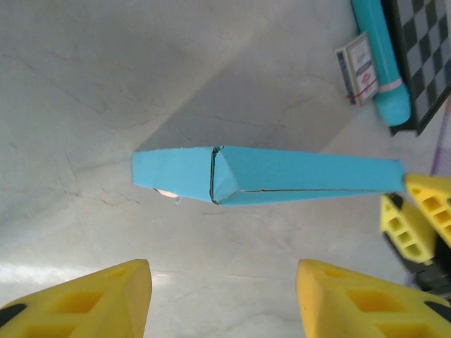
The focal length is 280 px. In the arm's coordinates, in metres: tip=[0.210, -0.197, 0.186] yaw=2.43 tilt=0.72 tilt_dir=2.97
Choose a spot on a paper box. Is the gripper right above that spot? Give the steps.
Paper box: pixel (224, 175)
Going straight down, the gripper lands at: (98, 196)
Error right in the image ≈ 0.025 m
Error up in the image ≈ 0.028 m
Image right, in the arm's axes = (cos(yaw), sin(yaw)) = (cos(2.43), sin(2.43)) = (-0.757, 0.653)
Image up, in the arm's axes = (-sin(yaw), cos(yaw)) = (-0.653, -0.757)
Move = error right × image right + error up × image up = 0.025 × (-0.757, 0.653) + 0.028 × (-0.653, -0.757) = (-0.037, -0.005) m
Goal = tip + move = (0.210, -0.197) + (-0.037, -0.005) = (0.173, -0.202) m
Length of the move = √((-0.037)² + (-0.005)²) = 0.037 m
Lined up (within 0.02 m)? 0.037 ≥ 0.02, so no
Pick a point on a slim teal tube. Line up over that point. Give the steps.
Slim teal tube: pixel (392, 100)
Going straight down, the gripper lands at: (98, 196)
Error right in the image ≈ 0.413 m
Error up in the image ≈ 0.104 m
Image right, in the arm's axes = (cos(yaw), sin(yaw)) = (cos(2.43), sin(2.43)) = (-0.757, 0.653)
Image up, in the arm's axes = (-sin(yaw), cos(yaw)) = (-0.653, -0.757)
Move = error right × image right + error up × image up = 0.413 × (-0.757, 0.653) + 0.104 × (-0.653, -0.757) = (-0.381, 0.191) m
Goal = tip + move = (0.210, -0.197) + (-0.381, 0.191) = (-0.171, -0.006) m
Length of the move = √((-0.381)² + 0.191²) = 0.426 m
Lined up before the move (within 0.02 m)? 0.426 ≥ 0.02, so no
